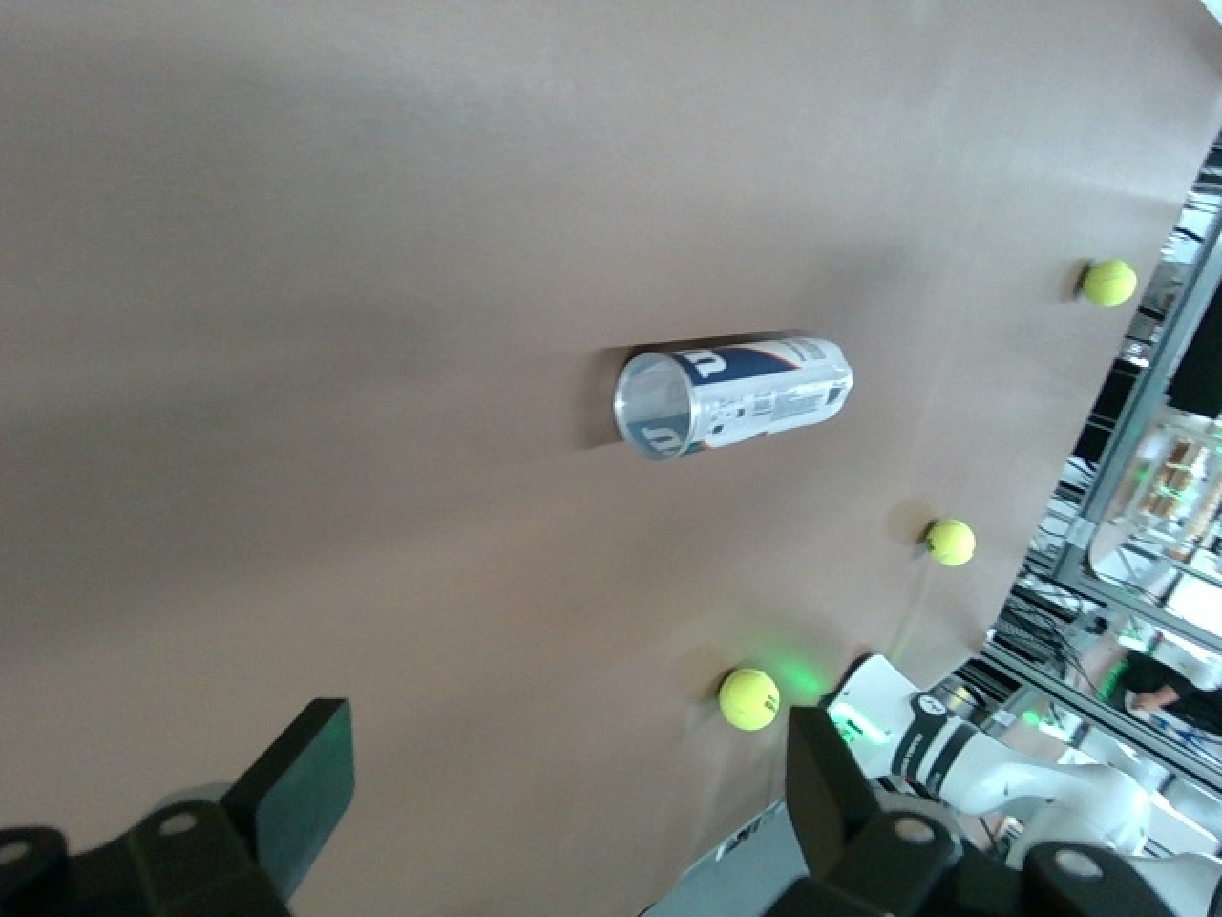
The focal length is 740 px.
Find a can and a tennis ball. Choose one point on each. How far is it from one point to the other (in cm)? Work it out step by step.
Can: pixel (684, 402), depth ≈ 50.0 cm
Tennis ball: pixel (749, 696), depth ≈ 81.2 cm
Offset across the image ≈ 31.2 cm
Depth offset = 81.2 − 50.0 = 31.2 cm
Straight-line distance = √(offset across the image² + depth offset²) = √(31.2² + 31.2²) = 44.1 cm
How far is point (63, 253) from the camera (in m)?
0.29
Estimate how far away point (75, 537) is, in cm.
33.4
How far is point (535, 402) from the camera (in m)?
0.49
